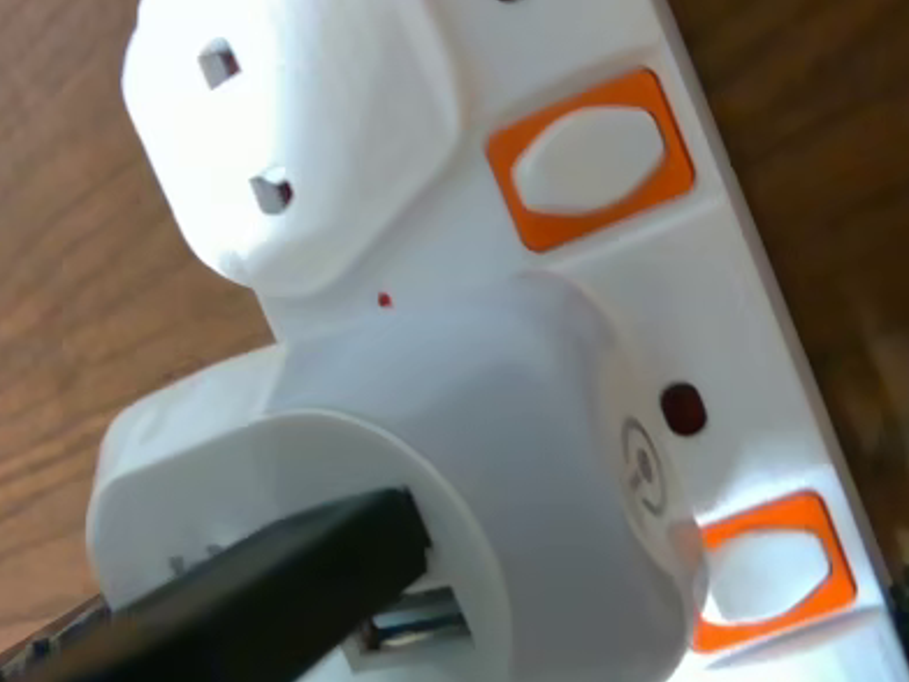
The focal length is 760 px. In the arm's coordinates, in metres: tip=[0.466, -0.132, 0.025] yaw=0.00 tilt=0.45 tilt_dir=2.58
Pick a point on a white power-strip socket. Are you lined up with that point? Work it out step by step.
White power-strip socket: at (418, 107)
Going straight down, the gripper lands at: (499, 634)
Gap right in the image ≈ -0.012 m
Gap up in the image ≈ 0.064 m
Image right, in the arm's axes = (cos(yaw), sin(yaw)) = (cos(0.00), sin(0.00)) = (1.000, 0.000)
Image up, in the arm's axes = (-sin(yaw), cos(yaw)) = (0.000, 1.000)
Move = gap right × image right + gap up × image up = -0.012 × (1.000, 0.000) + 0.064 × (0.000, 1.000) = (-0.012, 0.064) m
New position = tip + move = (0.466, -0.132) + (-0.012, 0.064) = (0.454, -0.068) m
Length of the move = √((-0.012)² + 0.064²) = 0.065 m
Lined up (within 0.02 m)? 0.065 ≥ 0.02, so no
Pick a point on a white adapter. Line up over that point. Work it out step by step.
White adapter: at (469, 400)
Going straight down, the gripper lands at: (499, 634)
Gap right in the image ≈ 0.006 m (as if seen from straight overhead; perspective puts the point's pixel left of the landing spot)
Gap up in the image ≈ 0.036 m
Image right, in the arm's axes = (cos(yaw), sin(yaw)) = (cos(0.00), sin(0.00)) = (1.000, 0.000)
Image up, in the arm's axes = (-sin(yaw), cos(yaw)) = (0.000, 1.000)
Move = gap right × image right + gap up × image up = 0.006 × (1.000, 0.000) + 0.036 × (0.000, 1.000) = (0.006, 0.036) m
New position = tip + move = (0.466, -0.132) + (0.006, 0.036) = (0.472, -0.096) m
Length of the move = √(0.006² + 0.036²) = 0.036 m
Lined up before the move (within 0.02 m)? 0.036 ≥ 0.02, so no
